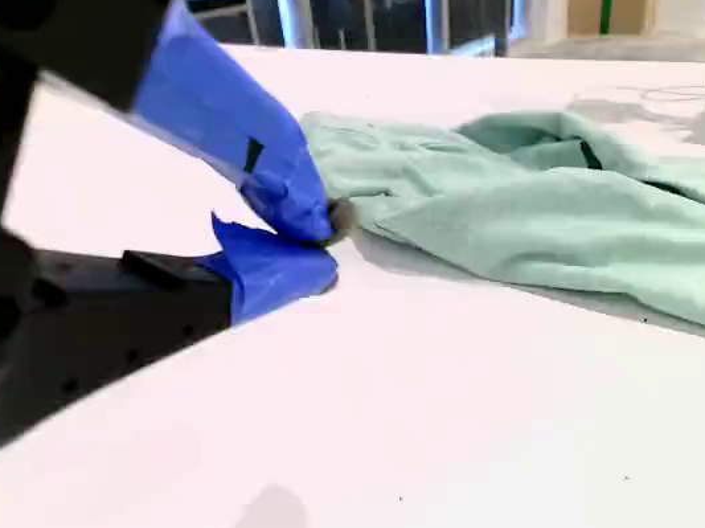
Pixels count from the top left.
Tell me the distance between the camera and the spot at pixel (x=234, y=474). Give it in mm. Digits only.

151

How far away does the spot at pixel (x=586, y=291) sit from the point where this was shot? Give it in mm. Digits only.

208

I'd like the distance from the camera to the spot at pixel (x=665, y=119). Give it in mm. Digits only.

388

